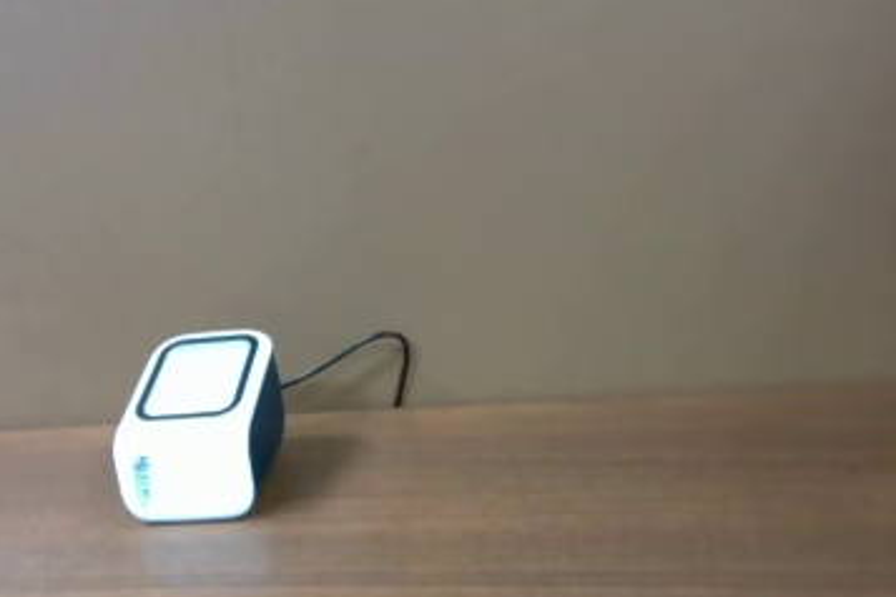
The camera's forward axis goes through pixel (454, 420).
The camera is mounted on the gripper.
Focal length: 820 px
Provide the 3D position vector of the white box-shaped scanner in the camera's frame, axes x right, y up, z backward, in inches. (-6.1, 0.0, -19.8)
